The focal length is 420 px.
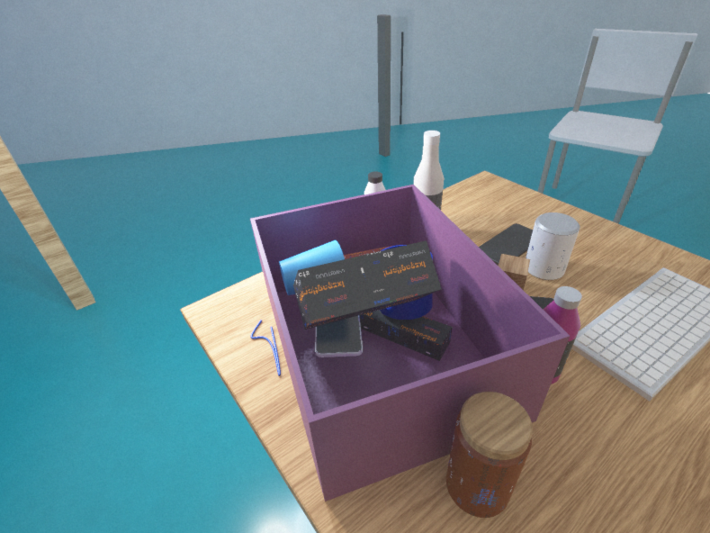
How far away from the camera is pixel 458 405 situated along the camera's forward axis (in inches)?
18.58

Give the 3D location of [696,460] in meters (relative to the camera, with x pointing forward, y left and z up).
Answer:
(0.518, -0.424, -0.240)

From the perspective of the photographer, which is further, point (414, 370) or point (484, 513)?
point (414, 370)

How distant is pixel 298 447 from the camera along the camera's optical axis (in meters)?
0.554

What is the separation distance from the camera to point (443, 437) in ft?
1.655

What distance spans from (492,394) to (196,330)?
20.32 inches

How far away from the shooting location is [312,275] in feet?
1.603

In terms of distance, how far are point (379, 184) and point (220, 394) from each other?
1.017 m

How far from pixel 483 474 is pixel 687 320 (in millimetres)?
501

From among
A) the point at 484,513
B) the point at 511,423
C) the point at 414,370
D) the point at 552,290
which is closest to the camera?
the point at 511,423

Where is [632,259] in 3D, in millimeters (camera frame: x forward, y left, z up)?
(833, -552, 14)

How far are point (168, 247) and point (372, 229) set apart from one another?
1.775m

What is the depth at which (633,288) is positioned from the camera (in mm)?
767

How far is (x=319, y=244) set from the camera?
76.5cm

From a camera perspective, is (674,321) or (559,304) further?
(674,321)

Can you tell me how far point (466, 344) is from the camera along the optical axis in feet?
2.222

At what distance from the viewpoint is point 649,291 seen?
0.735 m

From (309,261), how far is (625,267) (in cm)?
62.4

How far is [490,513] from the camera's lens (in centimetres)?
46.6

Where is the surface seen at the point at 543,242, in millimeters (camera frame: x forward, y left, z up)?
(752, -340, 43)

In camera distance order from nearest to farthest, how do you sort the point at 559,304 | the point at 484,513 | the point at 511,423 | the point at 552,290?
the point at 511,423 < the point at 484,513 < the point at 559,304 < the point at 552,290

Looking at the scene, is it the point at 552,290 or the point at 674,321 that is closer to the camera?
the point at 674,321

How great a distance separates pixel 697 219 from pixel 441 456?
2.435 meters
